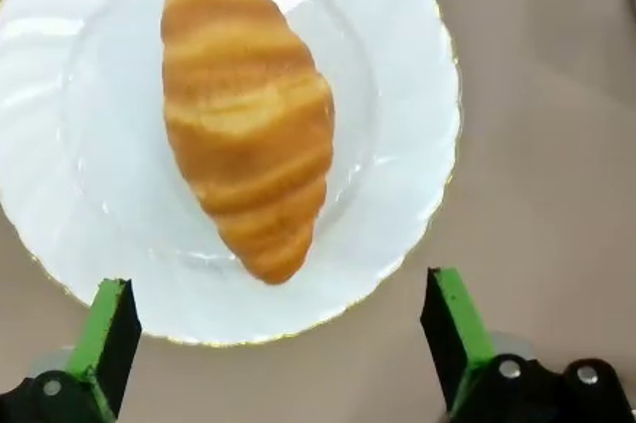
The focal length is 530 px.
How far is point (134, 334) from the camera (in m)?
0.14
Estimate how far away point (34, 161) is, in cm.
23.3
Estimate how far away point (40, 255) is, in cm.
23.8
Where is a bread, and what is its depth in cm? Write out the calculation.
Location: (245, 110)
Endpoints: (163, 121), (332, 117)
Size in the image = sqrt((332 - 163)^2 + (121 - 117)^2) = 169 px
Actual size ≈ 6.8 cm
Depth = focal length * actual size / size in the image = 530 * 6.8 / 169 = 21.3 cm
